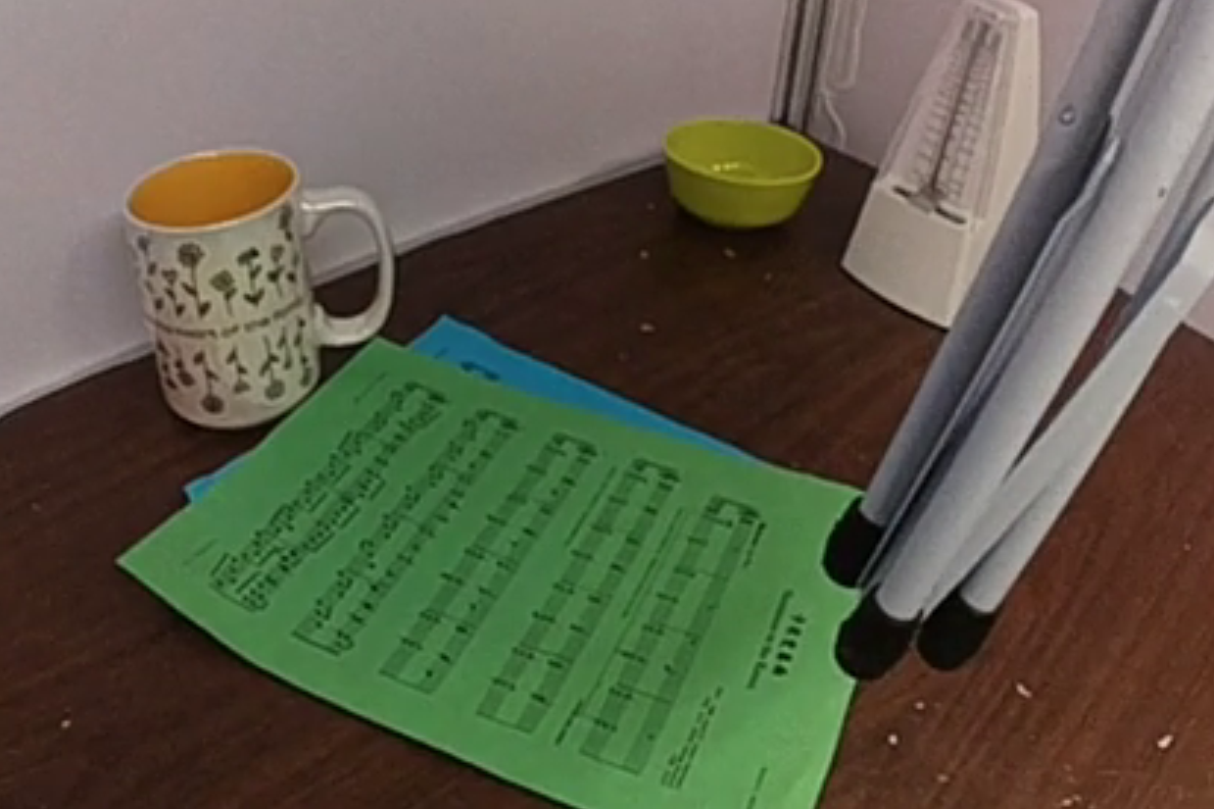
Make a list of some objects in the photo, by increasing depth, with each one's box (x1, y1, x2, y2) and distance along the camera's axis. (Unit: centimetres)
white floral mug: [126, 147, 394, 430]; 43.4 cm
lime green bowl: [664, 121, 823, 229]; 71.8 cm

